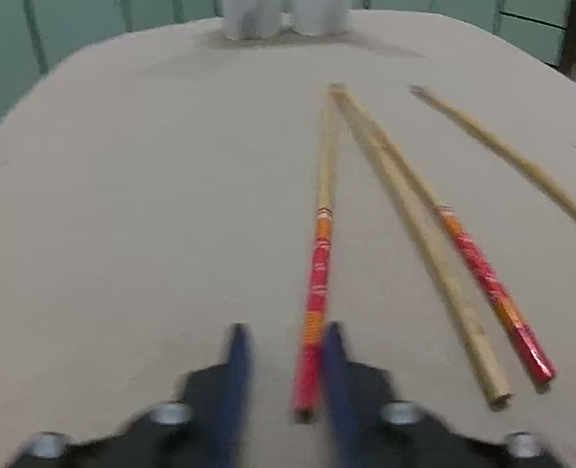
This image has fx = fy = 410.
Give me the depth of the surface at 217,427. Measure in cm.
That's 7.8 centimetres.
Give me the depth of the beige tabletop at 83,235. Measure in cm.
That's 17.7 centimetres.
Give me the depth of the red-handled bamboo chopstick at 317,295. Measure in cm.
That's 14.2 centimetres.
